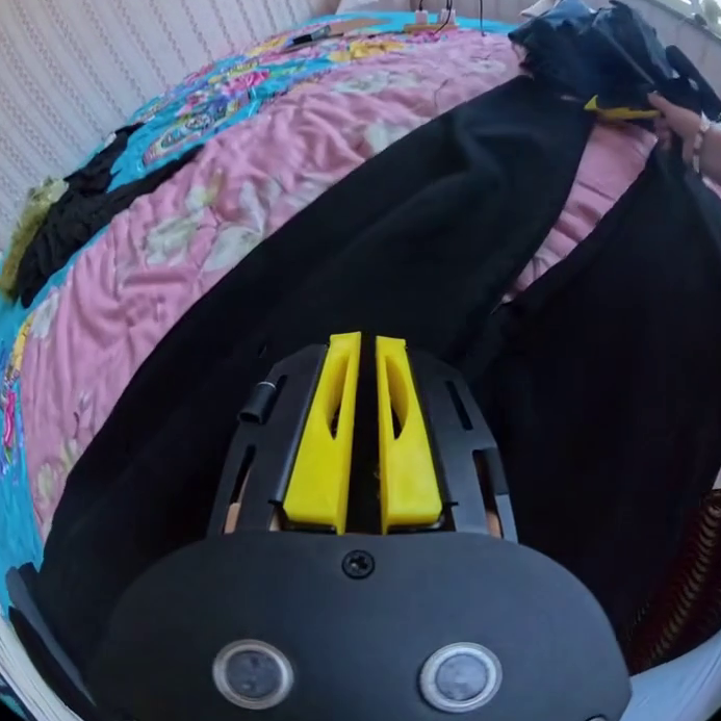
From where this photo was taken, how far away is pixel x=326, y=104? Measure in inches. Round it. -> 16
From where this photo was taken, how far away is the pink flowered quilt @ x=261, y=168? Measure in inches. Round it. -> 15
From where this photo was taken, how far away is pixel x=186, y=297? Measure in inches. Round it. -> 12
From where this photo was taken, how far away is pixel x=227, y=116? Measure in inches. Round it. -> 21
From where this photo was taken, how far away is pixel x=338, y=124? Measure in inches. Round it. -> 15
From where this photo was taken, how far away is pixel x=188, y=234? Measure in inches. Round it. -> 14
